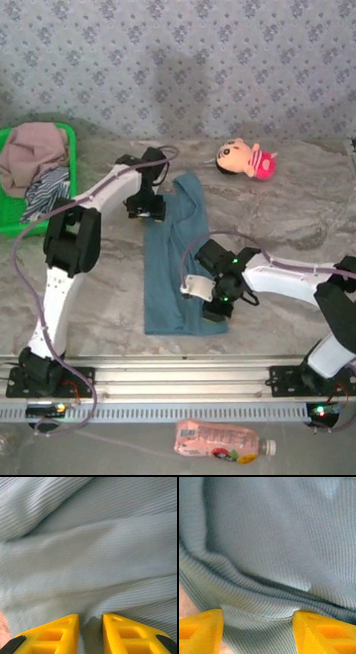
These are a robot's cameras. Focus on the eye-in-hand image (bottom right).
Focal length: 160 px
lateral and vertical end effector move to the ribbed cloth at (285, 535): 1.4 cm right; 4.8 cm up.
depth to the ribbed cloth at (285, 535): 7.9 cm.
